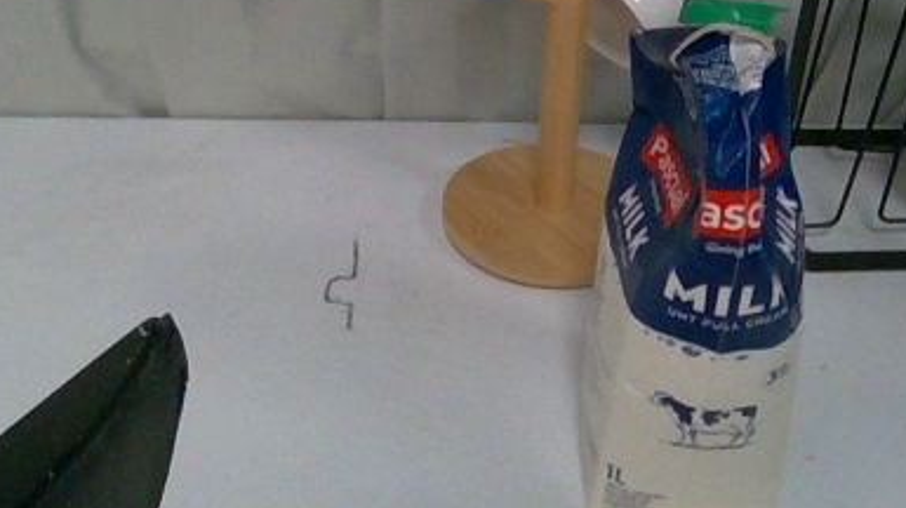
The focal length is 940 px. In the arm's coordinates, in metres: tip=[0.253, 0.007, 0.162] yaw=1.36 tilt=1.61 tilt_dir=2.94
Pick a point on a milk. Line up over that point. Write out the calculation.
Milk: at (702, 283)
Where the gripper would land: below the picture
Gap right in the picture ≈ 0.069 m
Gap up in the picture ≈ 0.158 m
Picture right, in the arm's axes = (cos(yaw), sin(yaw)) = (cos(1.36), sin(1.36)) = (0.209, 0.978)
Picture up, in the arm's axes = (-sin(yaw), cos(yaw)) = (-0.978, 0.209)
Move = gap right · picture right + gap up · picture up = 0.069 · (0.209, 0.978) + 0.158 · (-0.978, 0.209) = (-0.140, 0.101) m
Target = tip + move = (0.253, 0.007) + (-0.140, 0.101) = (0.113, 0.108) m
Length of the move = √((-0.140)² + 0.101²) = 0.173 m
Lined up before moving (within 0.02 m)? 0.173 ≥ 0.02, so no
